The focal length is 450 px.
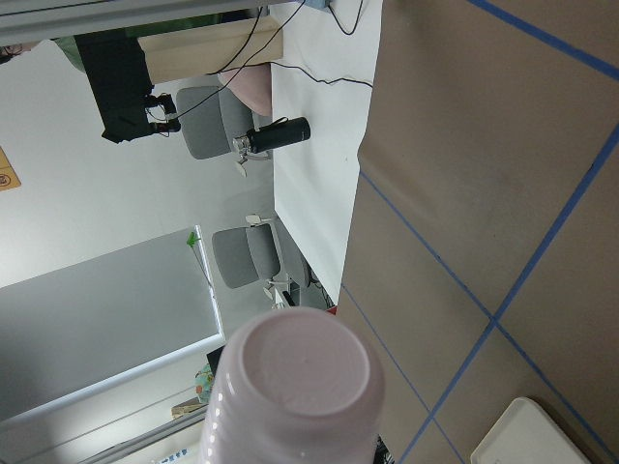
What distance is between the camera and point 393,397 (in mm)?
1160

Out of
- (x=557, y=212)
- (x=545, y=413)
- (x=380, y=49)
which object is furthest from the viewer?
(x=380, y=49)

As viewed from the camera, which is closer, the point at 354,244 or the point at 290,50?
the point at 354,244

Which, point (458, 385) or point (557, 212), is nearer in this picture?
point (557, 212)

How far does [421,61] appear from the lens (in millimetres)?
657

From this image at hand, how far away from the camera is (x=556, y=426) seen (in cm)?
63.9

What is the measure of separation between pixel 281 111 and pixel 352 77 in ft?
1.641

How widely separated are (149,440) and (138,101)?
97.9 centimetres

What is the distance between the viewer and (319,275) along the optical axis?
1.676 metres

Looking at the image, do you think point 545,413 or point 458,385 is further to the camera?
point 458,385

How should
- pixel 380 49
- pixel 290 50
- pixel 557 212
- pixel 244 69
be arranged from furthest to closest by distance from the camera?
pixel 244 69 → pixel 290 50 → pixel 380 49 → pixel 557 212

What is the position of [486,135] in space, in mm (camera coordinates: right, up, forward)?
(233, 125, 590)

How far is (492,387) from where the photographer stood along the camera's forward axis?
0.757m

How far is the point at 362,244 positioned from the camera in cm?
103.5

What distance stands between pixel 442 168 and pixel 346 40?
477mm

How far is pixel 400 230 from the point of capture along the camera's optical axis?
0.861m

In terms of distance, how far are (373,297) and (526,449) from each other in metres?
0.448

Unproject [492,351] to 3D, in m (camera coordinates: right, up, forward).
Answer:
(0.296, -0.196, 0.726)

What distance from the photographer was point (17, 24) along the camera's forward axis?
513mm

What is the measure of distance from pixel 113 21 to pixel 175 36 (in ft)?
2.454

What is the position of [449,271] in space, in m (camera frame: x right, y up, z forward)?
(0.236, -0.069, 0.764)

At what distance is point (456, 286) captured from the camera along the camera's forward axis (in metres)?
0.757

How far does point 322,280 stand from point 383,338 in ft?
1.948
